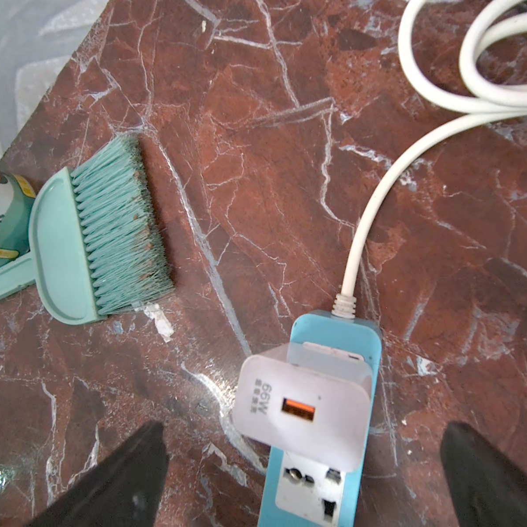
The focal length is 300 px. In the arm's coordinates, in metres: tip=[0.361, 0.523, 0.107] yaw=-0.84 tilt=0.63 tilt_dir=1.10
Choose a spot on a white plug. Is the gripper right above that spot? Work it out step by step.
White plug: at (303, 398)
Where the gripper would land: (314, 420)
Error right in the picture ~ -0.005 m
Error up in the picture ~ 0.007 m
Picture right, in the arm's axes = (cos(yaw), sin(yaw)) = (cos(-0.84), sin(-0.84)) = (0.667, -0.745)
Picture up, in the arm's axes = (-sin(yaw), cos(yaw)) = (0.745, 0.667)
Move = error right * picture right + error up * picture up = -0.005 * (0.667, -0.745) + 0.007 * (0.745, 0.667) = (0.002, 0.008) m
Goal = tip + move = (0.361, 0.523) + (0.002, 0.008) = (0.363, 0.531) m
Distance to move = sqrt(0.002**2 + 0.008**2) = 0.008 m
Lined up (within 0.02 m)? 0.008 < 0.02, so yes
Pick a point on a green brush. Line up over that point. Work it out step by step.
Green brush: at (95, 262)
Where the gripper would land: (314, 420)
Error right in the picture ~ -0.187 m
Error up in the picture ~ 0.067 m
Picture right, in the arm's axes = (cos(yaw), sin(yaw)) = (cos(-0.84), sin(-0.84)) = (0.667, -0.745)
Picture up, in the arm's axes = (-sin(yaw), cos(yaw)) = (0.745, 0.667)
Move = error right * picture right + error up * picture up = -0.187 * (0.667, -0.745) + 0.067 * (0.745, 0.667) = (-0.075, 0.184) m
Goal = tip + move = (0.361, 0.523) + (-0.075, 0.184) = (0.286, 0.707) m
Distance to move = sqrt((-0.075)**2 + 0.184**2) = 0.199 m
Lined up before moving (within 0.02 m)? 0.199 >= 0.02, so no
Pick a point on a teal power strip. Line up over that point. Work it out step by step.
Teal power strip: at (320, 328)
Where the gripper would land: (314, 420)
Error right in the picture ~ -0.009 m, ignoring height (the point only appears right of the landing spot because of the viewpoint)
Error up in the picture ~ 0.026 m
Picture right, in the arm's axes = (cos(yaw), sin(yaw)) = (cos(-0.84), sin(-0.84)) = (0.667, -0.745)
Picture up, in the arm's axes = (-sin(yaw), cos(yaw)) = (0.745, 0.667)
Move = error right * picture right + error up * picture up = -0.009 * (0.667, -0.745) + 0.026 * (0.745, 0.667) = (0.013, 0.024) m
Goal = tip + move = (0.361, 0.523) + (0.013, 0.024) = (0.374, 0.547) m
Distance to move = sqrt(0.013**2 + 0.024**2) = 0.027 m
Lined up before moving (within 0.02 m)? 0.027 >= 0.02, so no
